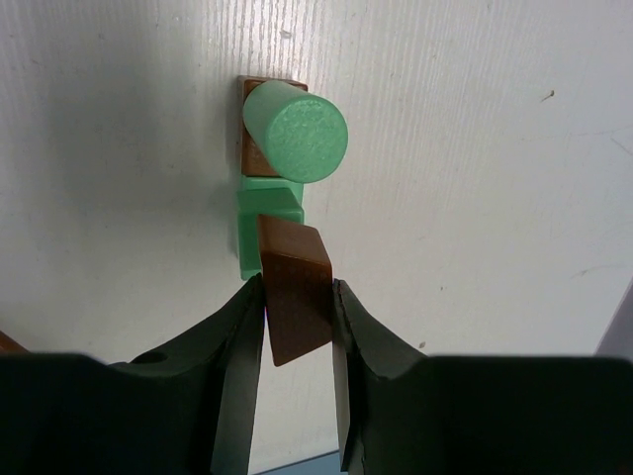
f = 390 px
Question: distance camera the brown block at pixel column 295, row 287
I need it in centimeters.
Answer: 13.4 cm

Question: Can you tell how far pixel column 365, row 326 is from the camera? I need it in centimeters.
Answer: 9.6 cm

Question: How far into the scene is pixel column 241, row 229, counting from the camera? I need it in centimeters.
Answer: 17.1 cm

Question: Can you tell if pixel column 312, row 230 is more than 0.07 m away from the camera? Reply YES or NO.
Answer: YES

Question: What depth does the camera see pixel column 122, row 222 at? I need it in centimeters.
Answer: 21.1 cm

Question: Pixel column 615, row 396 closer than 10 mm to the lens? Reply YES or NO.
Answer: NO

